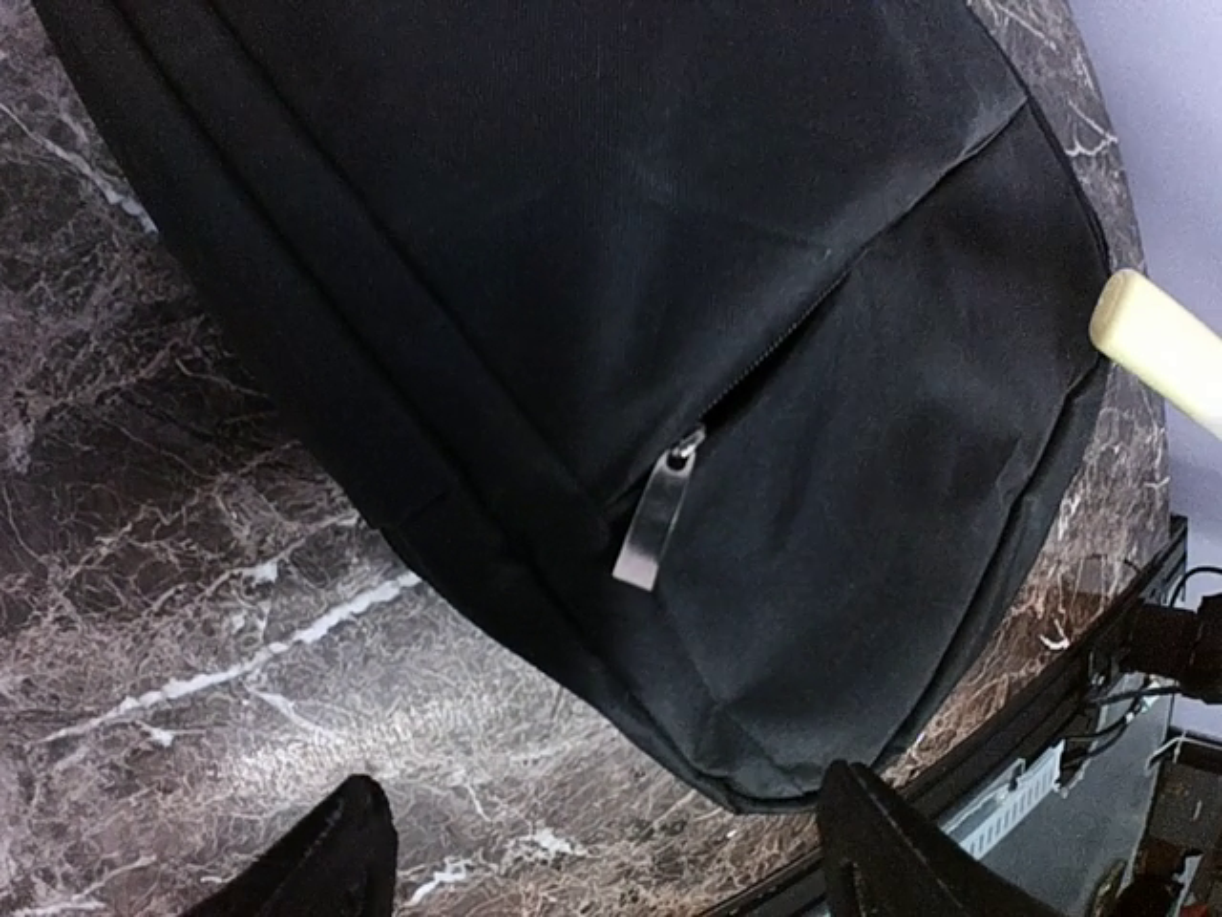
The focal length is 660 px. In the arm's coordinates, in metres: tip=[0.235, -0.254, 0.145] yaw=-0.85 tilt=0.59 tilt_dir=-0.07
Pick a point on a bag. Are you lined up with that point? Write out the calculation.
Bag: at (673, 314)
Going straight down, the gripper lands at: (437, 618)
Error right in the picture: about 0.026 m
Error up in the picture: about 0.081 m
Picture right, in the arm's axes = (cos(yaw), sin(yaw)) = (cos(-0.85), sin(-0.85)) = (0.660, -0.751)
Picture up, in the arm's axes = (-sin(yaw), cos(yaw)) = (0.751, 0.660)
Move = error right * picture right + error up * picture up = 0.026 * (0.660, -0.751) + 0.081 * (0.751, 0.660) = (0.078, 0.034) m
Goal = tip + move = (0.235, -0.254) + (0.078, 0.034) = (0.313, -0.220) m
Distance to move = sqrt(0.078^2 + 0.034^2) = 0.085 m
Lined up (within 0.02 m)? 0.085 >= 0.02, so no
